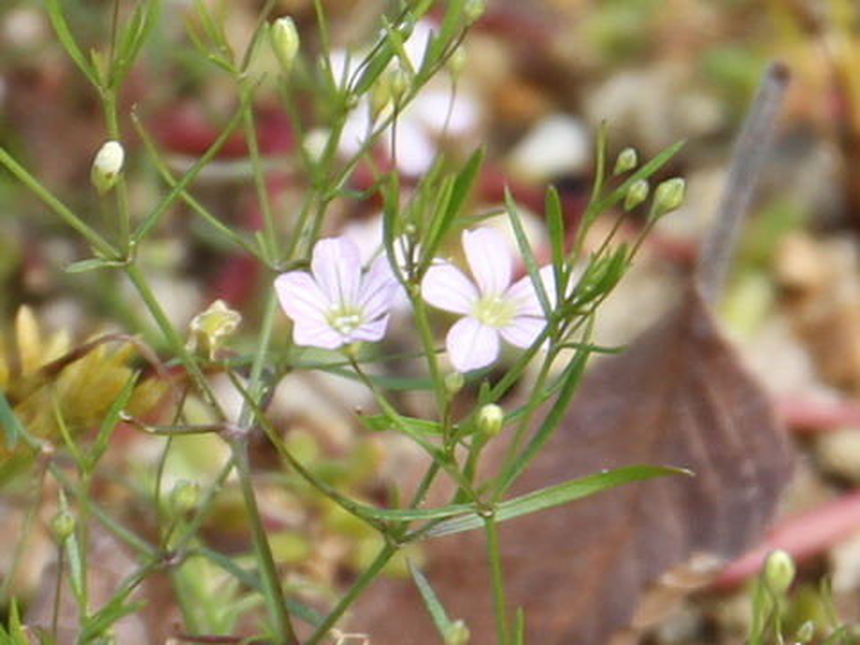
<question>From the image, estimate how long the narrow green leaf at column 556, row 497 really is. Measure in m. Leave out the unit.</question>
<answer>0.015</answer>
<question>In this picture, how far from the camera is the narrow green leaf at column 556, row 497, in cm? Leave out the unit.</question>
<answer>13.9</answer>
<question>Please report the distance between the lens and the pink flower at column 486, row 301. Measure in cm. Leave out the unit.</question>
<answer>14.4</answer>
